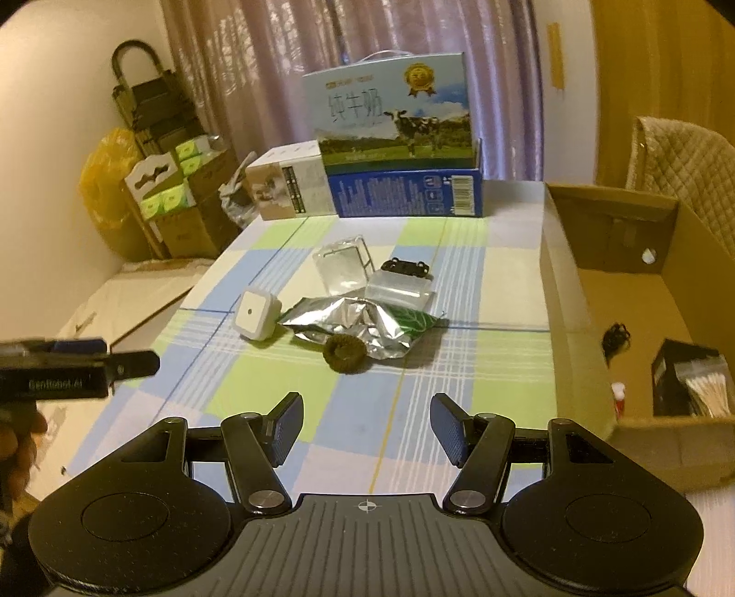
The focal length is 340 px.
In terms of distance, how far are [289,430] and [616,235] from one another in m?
0.465

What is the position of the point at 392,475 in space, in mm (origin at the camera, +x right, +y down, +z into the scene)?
(23, 136, 275)

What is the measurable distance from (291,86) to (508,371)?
1671 mm

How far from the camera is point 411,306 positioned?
41.9cm

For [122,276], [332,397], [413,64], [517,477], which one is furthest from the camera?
[122,276]

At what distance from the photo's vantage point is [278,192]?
65.8 centimetres

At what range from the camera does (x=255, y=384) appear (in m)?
0.385

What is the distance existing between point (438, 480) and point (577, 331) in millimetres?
166

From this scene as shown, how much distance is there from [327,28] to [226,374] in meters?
1.520

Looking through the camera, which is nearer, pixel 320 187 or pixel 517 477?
pixel 517 477

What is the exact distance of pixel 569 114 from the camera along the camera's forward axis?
0.718 m

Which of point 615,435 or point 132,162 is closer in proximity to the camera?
point 615,435

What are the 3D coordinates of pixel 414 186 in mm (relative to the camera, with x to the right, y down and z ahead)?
(85, -227, 563)

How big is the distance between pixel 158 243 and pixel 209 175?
41.3cm

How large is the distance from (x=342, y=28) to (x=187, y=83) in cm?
103.9

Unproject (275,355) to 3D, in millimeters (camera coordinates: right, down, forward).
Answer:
(-112, 46, 416)

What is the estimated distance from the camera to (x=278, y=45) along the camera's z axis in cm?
122.7

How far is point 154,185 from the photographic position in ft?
4.203

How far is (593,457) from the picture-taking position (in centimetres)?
6.7

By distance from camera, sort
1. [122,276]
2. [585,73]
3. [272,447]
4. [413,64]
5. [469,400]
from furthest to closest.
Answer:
[122,276], [585,73], [413,64], [469,400], [272,447]

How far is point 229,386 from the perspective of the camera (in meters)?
0.388

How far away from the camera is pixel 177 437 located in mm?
74
